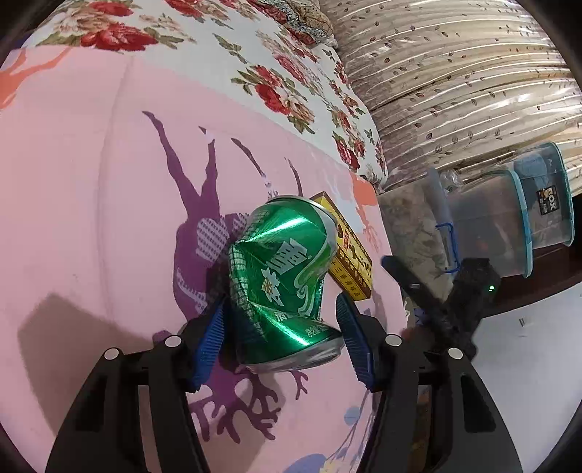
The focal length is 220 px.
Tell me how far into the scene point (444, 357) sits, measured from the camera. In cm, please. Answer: The camera is 6.2 centimetres from point (444, 357).
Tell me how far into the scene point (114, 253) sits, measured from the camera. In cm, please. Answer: The camera is 8.7 centimetres from point (114, 253).
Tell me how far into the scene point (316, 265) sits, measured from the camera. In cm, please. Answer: The camera is 12.4 centimetres from point (316, 265).
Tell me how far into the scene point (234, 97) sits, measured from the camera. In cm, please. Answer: The camera is 29.9 centimetres from point (234, 97).
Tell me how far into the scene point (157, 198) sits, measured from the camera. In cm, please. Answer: The camera is 11.4 centimetres from point (157, 198).
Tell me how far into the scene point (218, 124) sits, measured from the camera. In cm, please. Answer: The camera is 17.2 centimetres from point (218, 124).
